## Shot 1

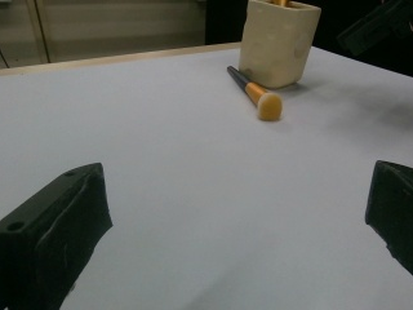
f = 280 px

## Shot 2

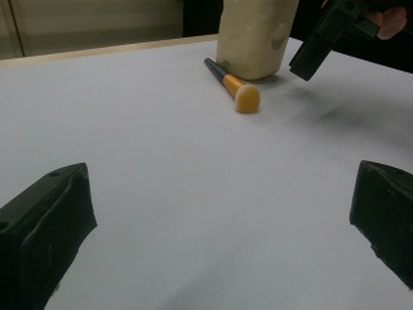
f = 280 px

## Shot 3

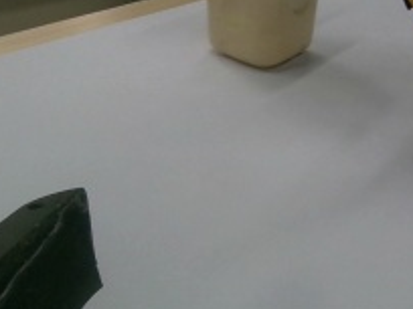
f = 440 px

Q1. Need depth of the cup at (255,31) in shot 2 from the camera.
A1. Its depth is about 364 millimeters.

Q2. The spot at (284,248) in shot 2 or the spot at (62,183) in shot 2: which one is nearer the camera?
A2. The spot at (62,183) in shot 2 is closer.

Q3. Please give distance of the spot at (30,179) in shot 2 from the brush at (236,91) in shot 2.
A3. Just about 239 millimeters.

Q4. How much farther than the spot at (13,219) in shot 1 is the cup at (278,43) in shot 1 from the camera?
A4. That's about 305 millimeters.

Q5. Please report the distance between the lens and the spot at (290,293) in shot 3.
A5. I'd estimate 204 millimeters.

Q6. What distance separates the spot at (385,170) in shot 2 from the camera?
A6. Depth: 84 millimeters.

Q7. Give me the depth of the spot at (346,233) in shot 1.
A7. Somewhere near 199 millimeters.

